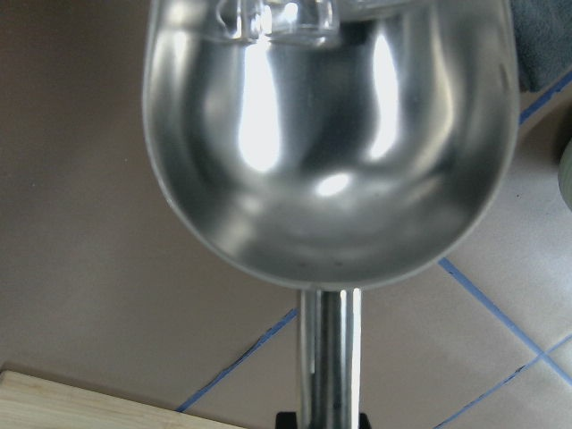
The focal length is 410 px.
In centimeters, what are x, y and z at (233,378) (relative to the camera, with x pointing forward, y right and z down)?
(47.5, -6.1, 19.0)

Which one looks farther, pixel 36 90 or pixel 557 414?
pixel 557 414

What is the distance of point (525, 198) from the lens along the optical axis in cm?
42.8

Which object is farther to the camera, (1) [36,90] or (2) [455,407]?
(2) [455,407]

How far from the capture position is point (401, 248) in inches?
5.02

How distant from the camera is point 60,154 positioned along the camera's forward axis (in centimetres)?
29.3

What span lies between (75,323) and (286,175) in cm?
33.5

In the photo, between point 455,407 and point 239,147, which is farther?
point 455,407

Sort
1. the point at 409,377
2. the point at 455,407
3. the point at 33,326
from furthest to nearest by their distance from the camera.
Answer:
the point at 455,407
the point at 409,377
the point at 33,326

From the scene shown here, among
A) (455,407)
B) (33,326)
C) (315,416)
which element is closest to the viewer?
(315,416)

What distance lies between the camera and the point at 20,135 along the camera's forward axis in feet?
0.92

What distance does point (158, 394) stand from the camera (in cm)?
45.9

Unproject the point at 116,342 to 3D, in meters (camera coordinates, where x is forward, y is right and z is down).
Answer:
(0.403, -0.166, 0.126)

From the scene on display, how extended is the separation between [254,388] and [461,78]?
17.41 inches

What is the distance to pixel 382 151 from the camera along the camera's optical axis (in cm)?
13.4

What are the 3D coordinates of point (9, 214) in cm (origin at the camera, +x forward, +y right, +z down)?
(30.7, -20.7, 0.1)

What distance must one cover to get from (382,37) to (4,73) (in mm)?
242

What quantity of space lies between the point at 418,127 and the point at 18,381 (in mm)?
432

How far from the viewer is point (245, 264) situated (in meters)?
0.12

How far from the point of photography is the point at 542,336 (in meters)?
0.59

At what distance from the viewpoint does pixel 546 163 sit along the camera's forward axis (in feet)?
1.34

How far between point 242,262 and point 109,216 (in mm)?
246
